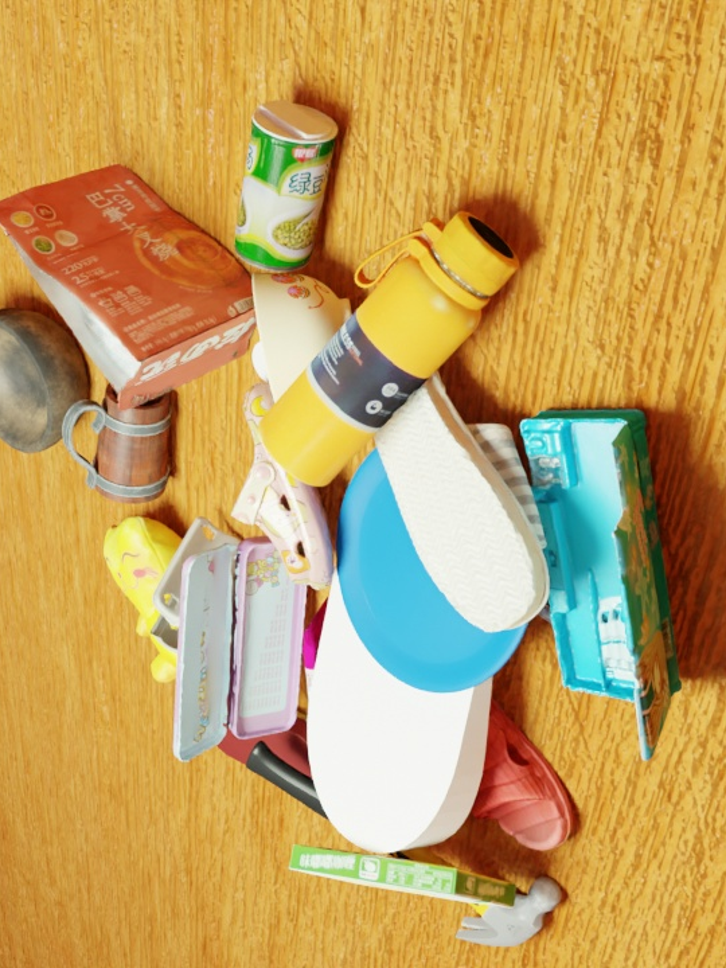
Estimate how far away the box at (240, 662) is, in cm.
119.6
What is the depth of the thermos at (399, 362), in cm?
93.5
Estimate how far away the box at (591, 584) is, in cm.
90.0
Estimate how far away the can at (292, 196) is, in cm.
99.5
